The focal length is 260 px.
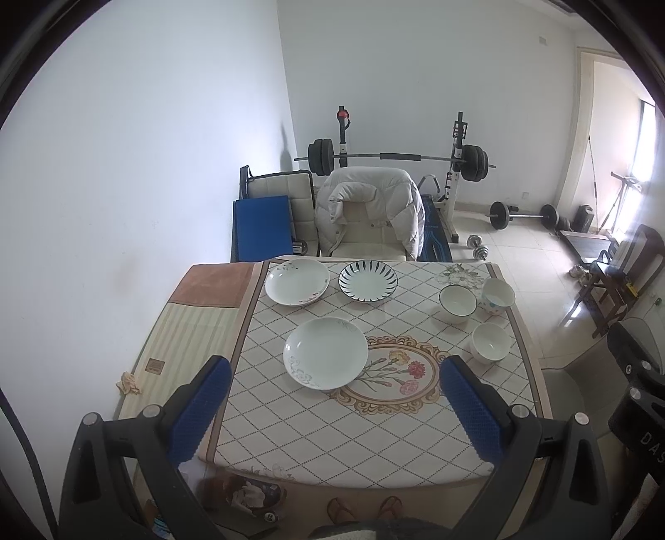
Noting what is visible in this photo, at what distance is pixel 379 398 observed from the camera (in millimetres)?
508

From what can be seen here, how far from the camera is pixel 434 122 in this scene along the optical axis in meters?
1.799

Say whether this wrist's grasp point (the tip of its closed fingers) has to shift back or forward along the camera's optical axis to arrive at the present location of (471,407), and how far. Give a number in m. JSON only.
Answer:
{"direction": "back", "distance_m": 0.050}

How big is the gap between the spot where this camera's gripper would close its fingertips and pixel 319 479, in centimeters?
43.6

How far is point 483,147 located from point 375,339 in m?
2.298

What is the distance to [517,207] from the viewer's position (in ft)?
7.230

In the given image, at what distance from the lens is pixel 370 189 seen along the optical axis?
1161mm

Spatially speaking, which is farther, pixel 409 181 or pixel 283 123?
pixel 283 123

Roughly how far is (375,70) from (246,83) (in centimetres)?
114.3

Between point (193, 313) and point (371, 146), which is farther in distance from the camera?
point (371, 146)

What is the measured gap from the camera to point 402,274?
30.38 inches

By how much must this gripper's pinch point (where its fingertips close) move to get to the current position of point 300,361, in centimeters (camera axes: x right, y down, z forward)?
(-8.1, 15.4, 46.2)

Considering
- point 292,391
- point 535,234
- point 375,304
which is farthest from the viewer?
point 535,234

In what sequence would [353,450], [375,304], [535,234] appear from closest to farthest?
[353,450] < [375,304] < [535,234]

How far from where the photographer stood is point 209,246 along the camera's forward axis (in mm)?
1017

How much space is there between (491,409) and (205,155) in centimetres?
117.4

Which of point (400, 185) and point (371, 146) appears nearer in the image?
point (400, 185)

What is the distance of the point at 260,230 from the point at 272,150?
791 millimetres

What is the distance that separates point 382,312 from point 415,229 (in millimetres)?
694

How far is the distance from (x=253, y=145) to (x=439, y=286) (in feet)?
4.283

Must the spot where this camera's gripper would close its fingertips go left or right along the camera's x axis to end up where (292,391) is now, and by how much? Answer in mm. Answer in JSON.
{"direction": "left", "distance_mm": 93}

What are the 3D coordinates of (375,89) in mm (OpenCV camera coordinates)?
(348, -1625, 1666)

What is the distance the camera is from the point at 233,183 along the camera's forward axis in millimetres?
1164

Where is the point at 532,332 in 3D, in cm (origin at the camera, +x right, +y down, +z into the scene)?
(131.8, 32.9, 129.4)

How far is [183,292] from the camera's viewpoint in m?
0.790

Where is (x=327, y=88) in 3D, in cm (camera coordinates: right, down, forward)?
(-5.3, -165.1, 170.9)

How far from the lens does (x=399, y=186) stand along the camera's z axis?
1135 millimetres
